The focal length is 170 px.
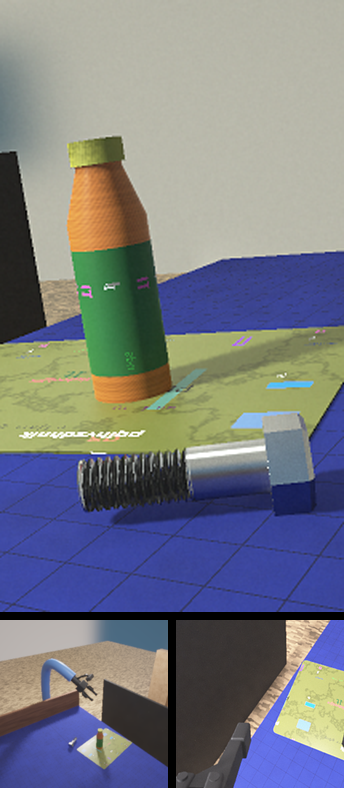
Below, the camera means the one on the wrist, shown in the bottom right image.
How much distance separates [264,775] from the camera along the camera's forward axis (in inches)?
14.36

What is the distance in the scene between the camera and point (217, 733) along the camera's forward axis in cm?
91.6

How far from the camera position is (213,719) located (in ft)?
2.70

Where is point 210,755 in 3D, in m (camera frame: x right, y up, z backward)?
(-0.256, -0.269, -0.962)

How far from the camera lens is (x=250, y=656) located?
818 mm

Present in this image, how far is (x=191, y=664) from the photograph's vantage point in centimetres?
56.1

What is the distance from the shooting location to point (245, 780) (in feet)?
1.21

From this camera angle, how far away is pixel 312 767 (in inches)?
13.98

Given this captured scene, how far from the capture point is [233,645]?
2.222ft

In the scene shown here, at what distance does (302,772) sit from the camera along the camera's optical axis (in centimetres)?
35.4

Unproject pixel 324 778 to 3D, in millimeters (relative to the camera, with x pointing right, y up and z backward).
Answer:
(131, -151, -343)
